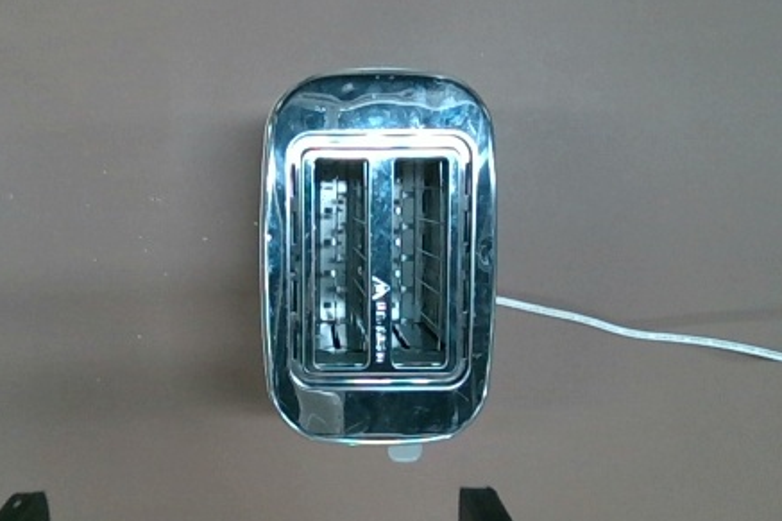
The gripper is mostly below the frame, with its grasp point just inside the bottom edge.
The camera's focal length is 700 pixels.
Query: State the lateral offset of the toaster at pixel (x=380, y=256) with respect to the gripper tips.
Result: 2.6 in right
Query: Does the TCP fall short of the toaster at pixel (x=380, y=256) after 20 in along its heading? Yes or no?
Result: no
